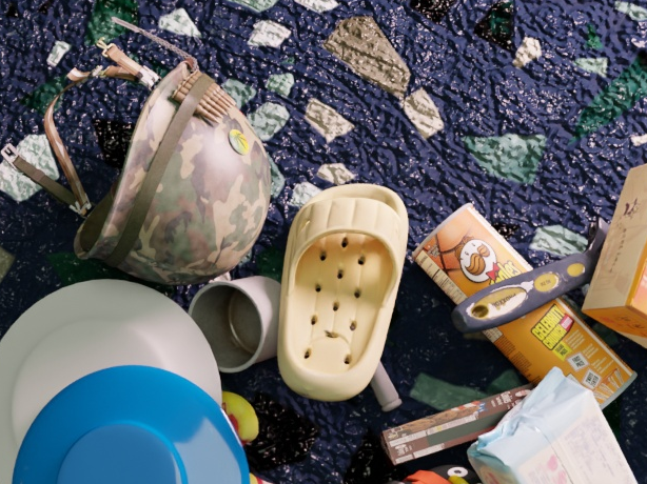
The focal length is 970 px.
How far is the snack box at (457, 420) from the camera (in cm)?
88.9
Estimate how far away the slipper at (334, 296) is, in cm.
86.4
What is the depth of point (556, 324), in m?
0.855
